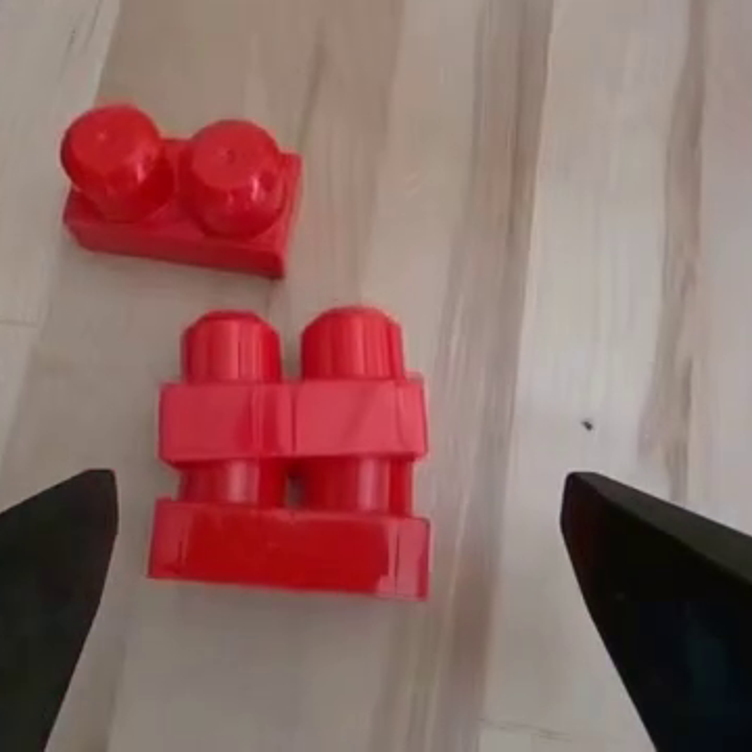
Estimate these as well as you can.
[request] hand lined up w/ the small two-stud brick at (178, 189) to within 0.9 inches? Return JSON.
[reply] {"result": false}
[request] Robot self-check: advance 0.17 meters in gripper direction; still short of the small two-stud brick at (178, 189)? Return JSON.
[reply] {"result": false}
